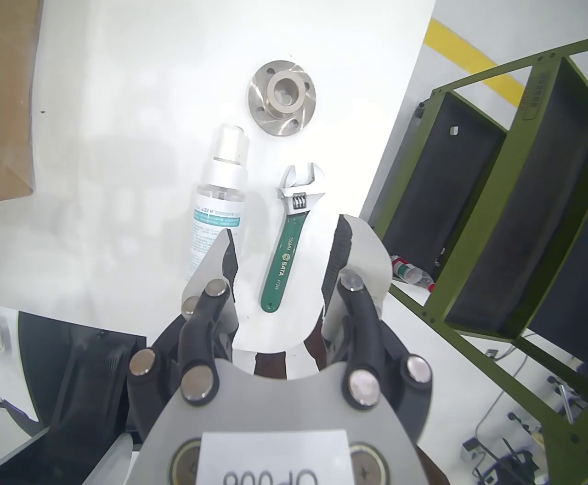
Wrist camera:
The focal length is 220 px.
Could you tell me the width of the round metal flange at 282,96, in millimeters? 57 mm.
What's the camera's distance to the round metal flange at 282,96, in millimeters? 176 mm.
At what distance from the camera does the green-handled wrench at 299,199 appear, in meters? 0.204 m.
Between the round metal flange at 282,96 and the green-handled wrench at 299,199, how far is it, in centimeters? 8.6 cm.
